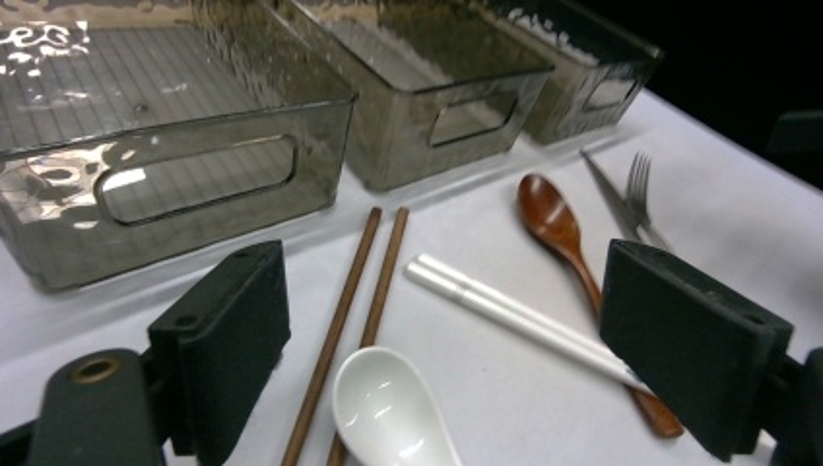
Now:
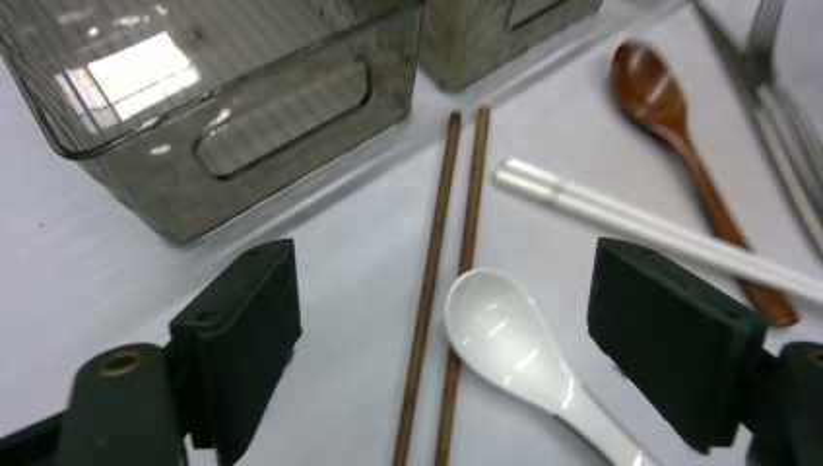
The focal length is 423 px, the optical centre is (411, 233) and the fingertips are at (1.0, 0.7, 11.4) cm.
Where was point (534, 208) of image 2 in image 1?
[441, 302]
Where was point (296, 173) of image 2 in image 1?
[207, 239]
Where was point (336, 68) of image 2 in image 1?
[262, 143]
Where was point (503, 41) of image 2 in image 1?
[425, 157]
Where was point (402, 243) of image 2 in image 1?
[304, 321]
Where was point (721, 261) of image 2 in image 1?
[611, 367]
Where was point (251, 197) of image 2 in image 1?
[152, 254]
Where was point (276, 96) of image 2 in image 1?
[198, 153]
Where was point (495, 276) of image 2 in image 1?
[391, 356]
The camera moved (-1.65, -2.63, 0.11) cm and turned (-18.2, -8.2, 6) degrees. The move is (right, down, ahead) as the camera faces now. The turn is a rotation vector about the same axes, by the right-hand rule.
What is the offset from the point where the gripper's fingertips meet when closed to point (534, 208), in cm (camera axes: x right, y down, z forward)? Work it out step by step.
Match in image 1: (441, 302)
Lens distortion: small
Corrected for the turn = (441, 302) rotated by (18.2, 8.2, -6) degrees = (503, 160)
Shift in y = 160 - 208 = -48 px
Pixels from centre = 160 - 233 = -73 px
Depth = (focal length × move down - pixels from centre × move ahead) / shift = (423 × (-2.63) - (-73) × 0.11) / (-48) = (-1112.49 - (-8.03)) / (-48) = -1104.46 / (-48) = 23.0 cm
Right of the camera = (x - centre x) × depth / focal length = (534 - 411) × 23.0 / 423 = 6.7 cm
Down from the camera = (y - centre y) × depth / focal length = (208 - 233) × 23.0 / 423 = -1.4 cm
From the fingertips = (right, down, depth) - fingertips = (6.7, -1.4, 23.0) - (1.0, 0.7, 11.4) = (5.7, -2.1, 11.6) cm
If I closed now, would that point be between the fingertips? no
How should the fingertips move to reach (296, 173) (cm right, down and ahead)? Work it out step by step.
Match in image 1: (207, 239)
Lens distortion: small
Corrected for the turn = (207, 239) rotated by (18.2, 8.2, -6) degrees = (266, 123)
Shift in y = 123 - 173 = -50 px
Pixels from centre = 123 - 233 = -110 px
Depth = (focal length × move down - pixels from centre × move ahead) / shift = (423 × (-2.63) - (-110) × 0.11) / (-50) = (-1112.49 - (-12.1)) / (-50) = -1100.39 / (-50) = 22.0 cm
Right of the camera = (x - centre x) × depth / focal length = (296 - 411) × 22.0 / 423 = -6.0 cm
Down from the camera = (y - centre y) × depth / focal length = (173 - 233) × 22.0 / 423 = -3.1 cm
From the fingertips = (right, down, depth) - fingertips = (-6.0, -3.1, 22.0) - (1.0, 0.7, 11.4) = (-7.0, -3.8, 10.6) cm
If I closed now, would that point be between the fingertips? no
